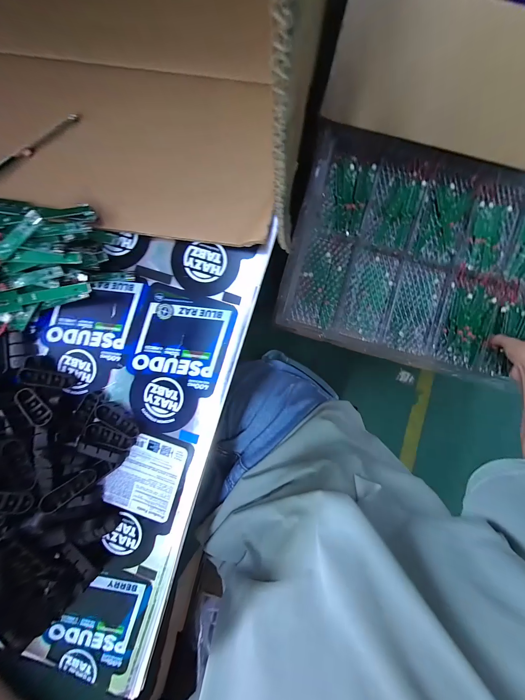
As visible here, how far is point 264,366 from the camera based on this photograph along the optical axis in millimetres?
532

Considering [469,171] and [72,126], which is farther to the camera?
[469,171]

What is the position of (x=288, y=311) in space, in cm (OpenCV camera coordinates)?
(5.5, -8.2, 55.5)

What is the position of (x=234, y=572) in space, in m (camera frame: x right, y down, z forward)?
(-0.041, 0.330, 0.390)

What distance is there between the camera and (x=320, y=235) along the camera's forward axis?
22.09 inches

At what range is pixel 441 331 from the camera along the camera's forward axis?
0.556 metres

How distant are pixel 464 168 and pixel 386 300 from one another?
1.007 ft

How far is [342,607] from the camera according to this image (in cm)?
23.2

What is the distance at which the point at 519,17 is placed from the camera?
0.413m

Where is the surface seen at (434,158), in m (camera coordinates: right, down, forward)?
(0.352, -0.392, 0.538)

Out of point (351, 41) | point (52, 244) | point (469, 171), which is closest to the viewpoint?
point (52, 244)

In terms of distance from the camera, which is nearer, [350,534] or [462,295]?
[350,534]

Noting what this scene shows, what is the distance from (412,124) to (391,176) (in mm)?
83

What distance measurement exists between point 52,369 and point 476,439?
1.240 m

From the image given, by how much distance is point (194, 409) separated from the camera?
0.267 m

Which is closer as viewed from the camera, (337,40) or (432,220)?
(337,40)

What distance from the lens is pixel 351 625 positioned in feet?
0.703

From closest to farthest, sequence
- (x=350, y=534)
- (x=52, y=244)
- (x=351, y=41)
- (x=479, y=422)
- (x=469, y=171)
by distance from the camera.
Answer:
1. (x=52, y=244)
2. (x=350, y=534)
3. (x=351, y=41)
4. (x=469, y=171)
5. (x=479, y=422)

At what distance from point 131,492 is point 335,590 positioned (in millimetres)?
221

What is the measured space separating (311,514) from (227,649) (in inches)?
6.49

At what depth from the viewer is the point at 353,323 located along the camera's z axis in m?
0.563

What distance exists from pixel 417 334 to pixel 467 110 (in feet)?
1.387

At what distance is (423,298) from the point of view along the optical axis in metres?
0.562
